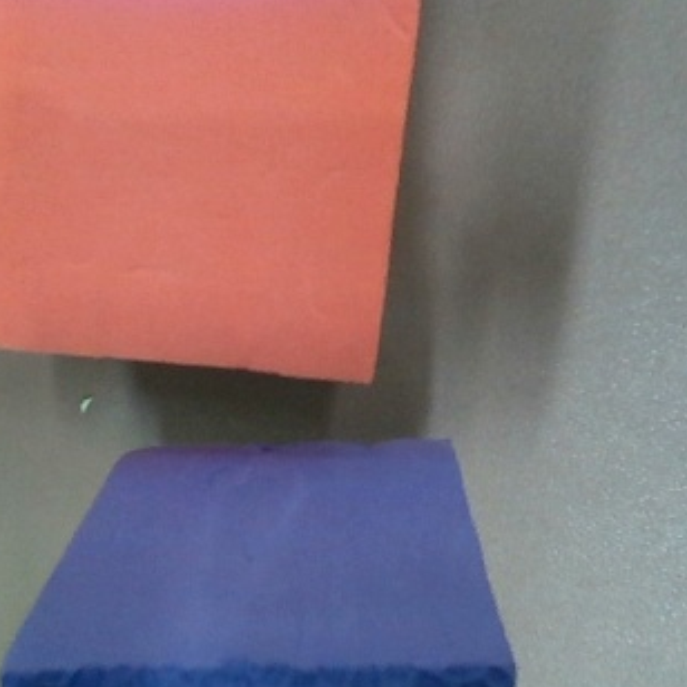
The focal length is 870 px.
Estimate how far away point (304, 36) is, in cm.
12.1
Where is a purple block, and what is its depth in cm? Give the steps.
Location: (259, 670)
Opposite edges: (7, 659), (511, 659)
Span in the image = 511 - 7 = 504 px
Actual span ≈ 5.8 cm
Depth = focal length × actual span / span in the image = 870 × 5.8 / 504 = 10.0 cm
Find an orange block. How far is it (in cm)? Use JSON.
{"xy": [190, 117], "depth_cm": 12.5}
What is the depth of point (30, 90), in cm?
12.3
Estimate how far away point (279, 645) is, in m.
0.10
